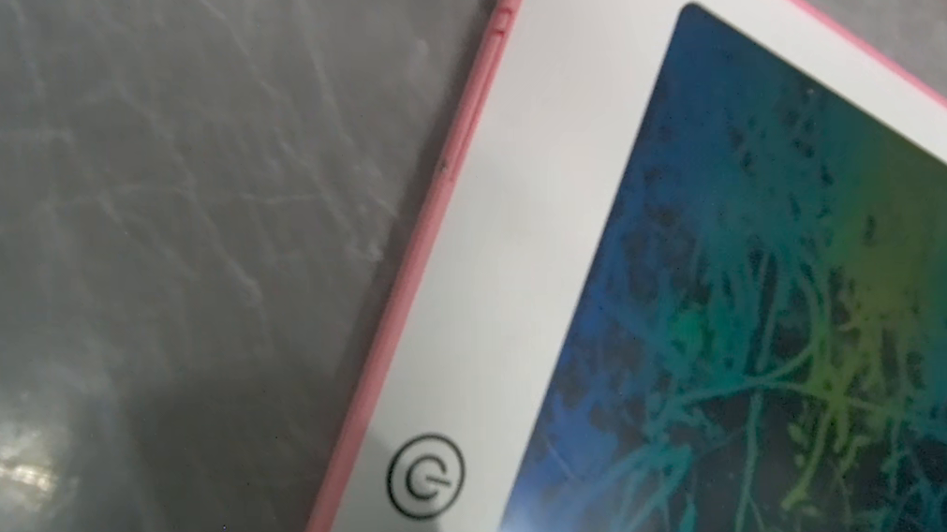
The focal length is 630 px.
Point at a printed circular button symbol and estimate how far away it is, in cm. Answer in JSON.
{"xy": [424, 479], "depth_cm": 9.8}
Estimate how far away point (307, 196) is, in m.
0.09
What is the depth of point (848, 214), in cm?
12.0
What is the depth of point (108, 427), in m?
0.09
